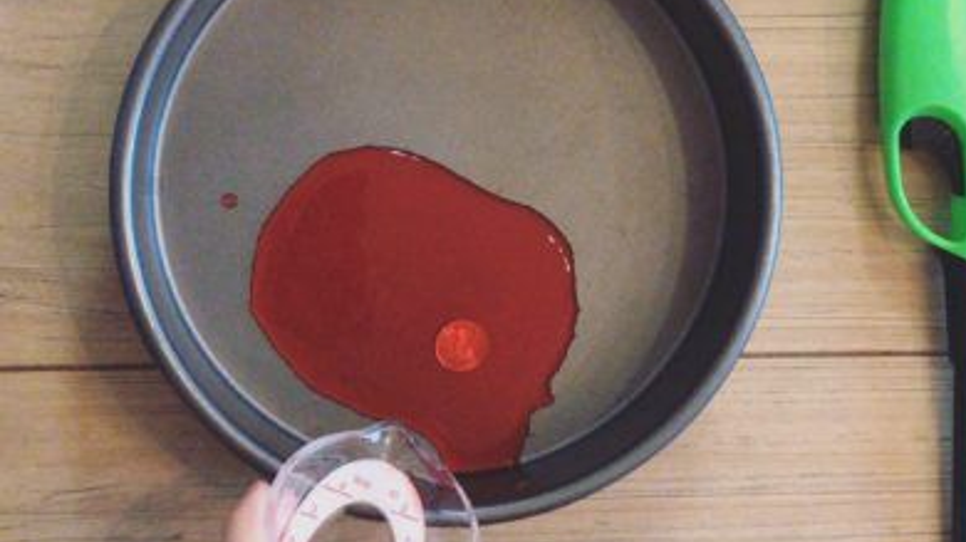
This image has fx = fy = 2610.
**How far do you reckon the small measuring cup at (372, 540) is from the green lighter at (954, 134)?**
Somewhere around 23.8 cm.

